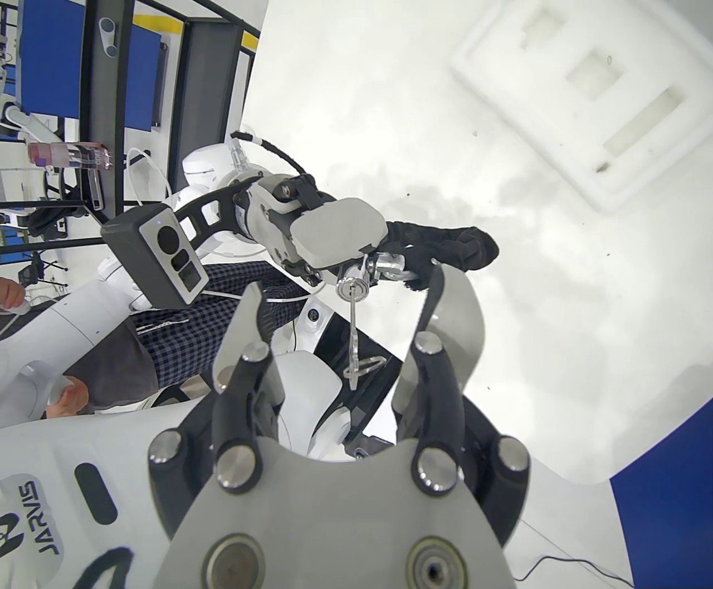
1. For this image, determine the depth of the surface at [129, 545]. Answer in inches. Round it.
8 in or so.
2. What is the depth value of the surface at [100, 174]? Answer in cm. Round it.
Depth: 83 cm.
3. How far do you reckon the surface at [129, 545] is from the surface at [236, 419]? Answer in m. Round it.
My estimate is 0.30 m.
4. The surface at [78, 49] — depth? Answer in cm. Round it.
Depth: 124 cm.
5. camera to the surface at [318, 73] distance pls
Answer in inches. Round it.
The camera is 20 in from the surface at [318, 73].
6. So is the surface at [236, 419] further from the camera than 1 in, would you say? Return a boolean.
true
